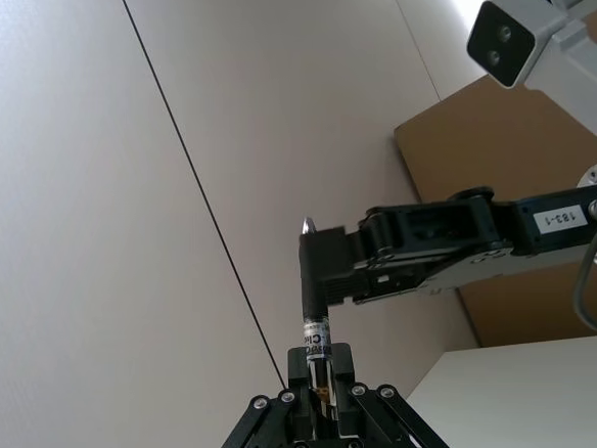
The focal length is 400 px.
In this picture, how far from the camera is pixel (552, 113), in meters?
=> around 0.735 m
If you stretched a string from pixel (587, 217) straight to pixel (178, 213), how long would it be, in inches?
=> around 17.9 in
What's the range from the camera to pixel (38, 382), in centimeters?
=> around 37.1 cm
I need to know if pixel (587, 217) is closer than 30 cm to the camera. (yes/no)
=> yes
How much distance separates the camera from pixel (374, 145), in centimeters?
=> around 89.1 cm
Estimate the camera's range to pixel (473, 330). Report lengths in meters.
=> around 0.973 m
